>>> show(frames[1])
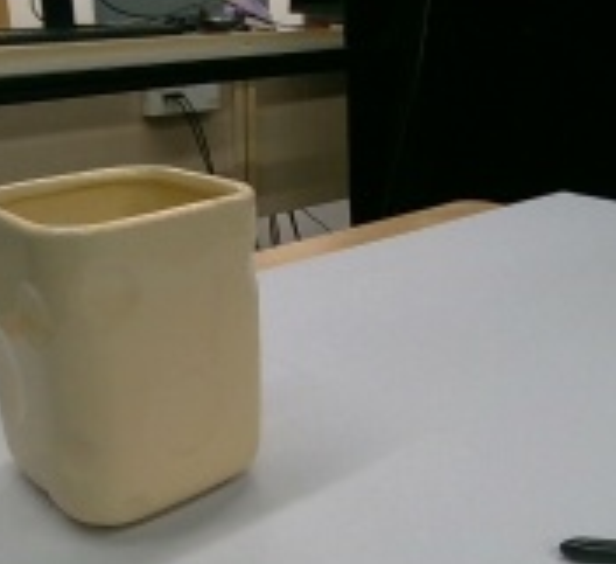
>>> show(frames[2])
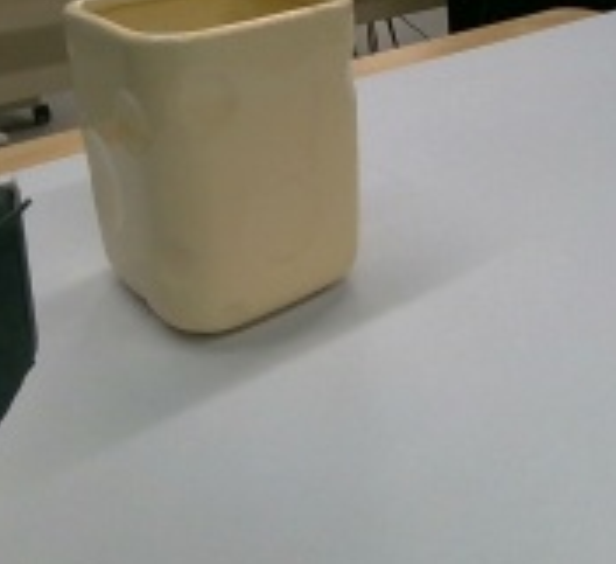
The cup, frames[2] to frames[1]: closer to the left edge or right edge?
left edge

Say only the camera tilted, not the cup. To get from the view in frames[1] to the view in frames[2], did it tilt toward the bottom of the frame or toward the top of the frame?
toward the bottom of the frame

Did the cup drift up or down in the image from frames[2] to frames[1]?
down

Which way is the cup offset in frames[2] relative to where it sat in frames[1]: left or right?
right

